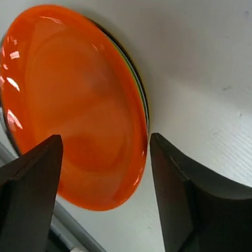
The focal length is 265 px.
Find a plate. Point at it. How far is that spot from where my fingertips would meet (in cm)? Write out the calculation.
Where the fingertips would meet: at (106, 138), depth ≈ 14.9 cm
Plate: at (70, 106), depth ≈ 21.2 cm
Ahead = object depth − fingertip depth = 21.2 − 14.9 = 6.3 cm
Right of the fingertips ≈ -3.1 cm
Down from the fingertips ≈ -1.8 cm
Total distance = √(ahead² + right² + down²) = √(6.3² + (-3.1)² + (-1.8)²) = 7.2 cm
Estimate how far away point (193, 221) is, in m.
0.07
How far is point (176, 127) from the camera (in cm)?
19.1
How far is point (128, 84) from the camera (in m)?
0.16
